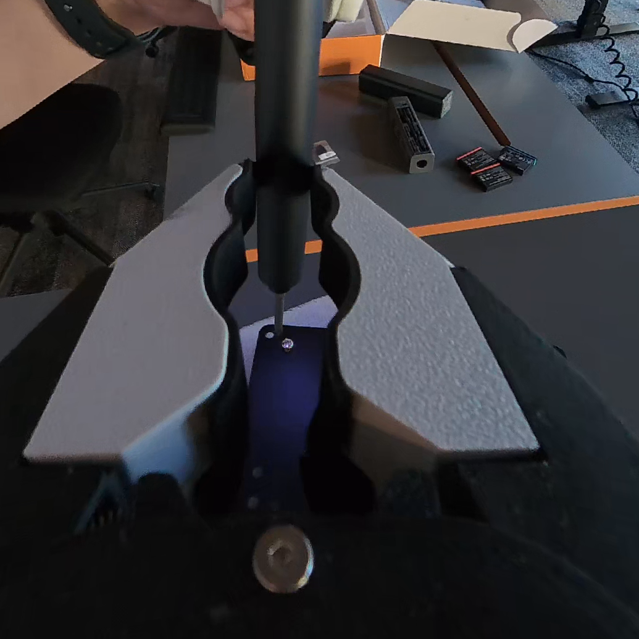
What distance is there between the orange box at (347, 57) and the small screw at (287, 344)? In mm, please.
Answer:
roughly 894 mm
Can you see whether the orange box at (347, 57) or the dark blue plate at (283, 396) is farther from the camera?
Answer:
the orange box
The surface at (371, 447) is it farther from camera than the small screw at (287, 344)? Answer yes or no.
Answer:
no
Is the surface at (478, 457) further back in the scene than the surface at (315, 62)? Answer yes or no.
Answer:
no
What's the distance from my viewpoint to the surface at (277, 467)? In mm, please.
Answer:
roughly 201 mm
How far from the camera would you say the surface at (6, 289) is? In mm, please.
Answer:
roughly 1465 mm
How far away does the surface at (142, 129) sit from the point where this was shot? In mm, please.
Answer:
roughly 1996 mm
